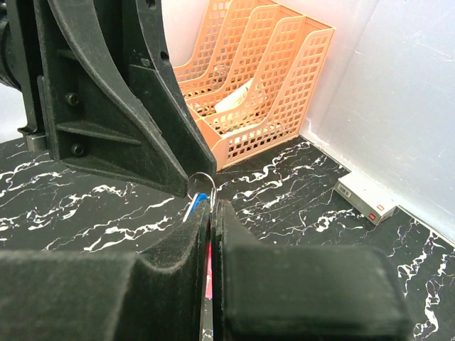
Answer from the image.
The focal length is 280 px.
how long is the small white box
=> 11.7cm.
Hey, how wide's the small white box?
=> 6.5cm.
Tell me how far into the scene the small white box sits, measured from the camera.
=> 56.2cm.
